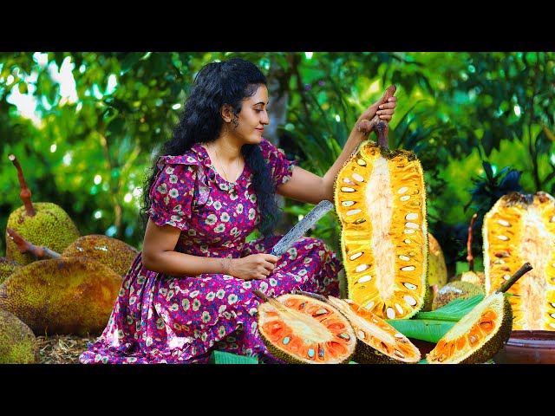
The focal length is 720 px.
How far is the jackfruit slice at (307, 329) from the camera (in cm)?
247.0
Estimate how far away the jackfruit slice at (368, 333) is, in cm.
262.3
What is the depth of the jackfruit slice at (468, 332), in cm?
249.8
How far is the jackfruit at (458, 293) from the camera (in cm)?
365.4
